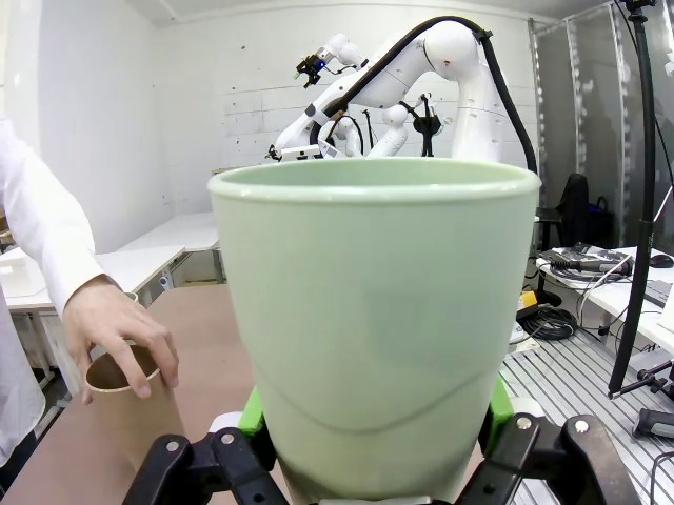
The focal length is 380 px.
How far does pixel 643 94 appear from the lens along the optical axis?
35.1cm

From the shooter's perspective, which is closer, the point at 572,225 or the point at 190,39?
the point at 572,225

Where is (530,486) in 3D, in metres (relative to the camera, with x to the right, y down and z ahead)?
(0.286, 0.338, 0.448)

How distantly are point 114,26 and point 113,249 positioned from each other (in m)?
1.594

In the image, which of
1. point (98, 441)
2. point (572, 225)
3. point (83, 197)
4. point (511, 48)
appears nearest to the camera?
point (98, 441)

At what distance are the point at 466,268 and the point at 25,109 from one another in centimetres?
215.6

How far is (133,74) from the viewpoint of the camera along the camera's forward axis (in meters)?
2.398

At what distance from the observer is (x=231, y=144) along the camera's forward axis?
129.14 inches

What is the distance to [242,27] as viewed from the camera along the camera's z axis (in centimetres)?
298.8

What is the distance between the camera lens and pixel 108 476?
35.3 centimetres

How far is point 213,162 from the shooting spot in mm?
3279

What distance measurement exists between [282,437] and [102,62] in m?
2.762

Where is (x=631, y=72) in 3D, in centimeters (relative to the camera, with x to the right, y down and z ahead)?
(228.6, -146.5, 207.2)

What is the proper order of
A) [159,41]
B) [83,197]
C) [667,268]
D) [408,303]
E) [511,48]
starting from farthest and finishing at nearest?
1. [511,48]
2. [159,41]
3. [83,197]
4. [667,268]
5. [408,303]

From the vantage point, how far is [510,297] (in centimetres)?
7.4

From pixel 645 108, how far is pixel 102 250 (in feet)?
8.272

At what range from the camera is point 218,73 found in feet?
10.104

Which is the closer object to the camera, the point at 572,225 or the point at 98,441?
the point at 98,441

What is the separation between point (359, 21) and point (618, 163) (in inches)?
103.97

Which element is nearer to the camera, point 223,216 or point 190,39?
point 223,216

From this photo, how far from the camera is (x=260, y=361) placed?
83mm

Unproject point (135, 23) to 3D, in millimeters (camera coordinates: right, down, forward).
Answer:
(-1605, -1871, 2308)

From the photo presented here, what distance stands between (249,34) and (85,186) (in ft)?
6.909
